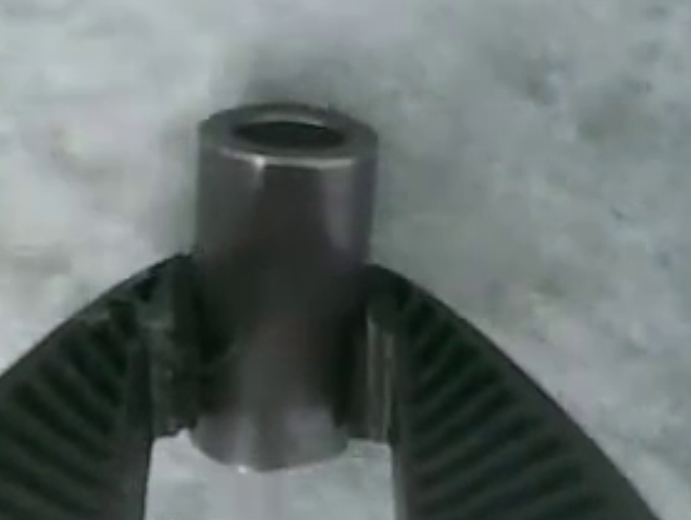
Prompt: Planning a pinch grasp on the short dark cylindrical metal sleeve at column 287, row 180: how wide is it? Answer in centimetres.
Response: 1.7

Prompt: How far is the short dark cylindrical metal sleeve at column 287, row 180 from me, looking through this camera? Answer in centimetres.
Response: 10.9

